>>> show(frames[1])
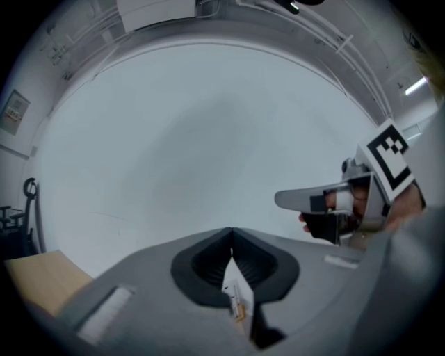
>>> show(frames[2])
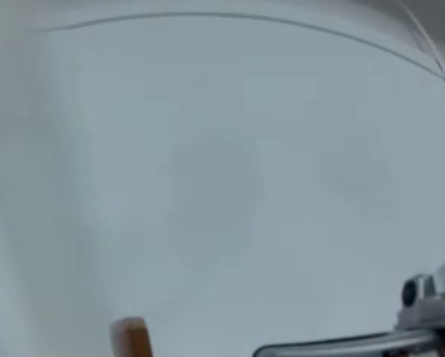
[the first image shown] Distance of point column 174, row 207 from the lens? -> About 10 inches.
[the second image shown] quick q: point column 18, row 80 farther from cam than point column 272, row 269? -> Yep.
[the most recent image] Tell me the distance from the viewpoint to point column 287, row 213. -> That's 26 inches.
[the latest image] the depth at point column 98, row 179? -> About 23 inches from the camera.
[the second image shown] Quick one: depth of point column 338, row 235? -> Somewhere near 26 inches.
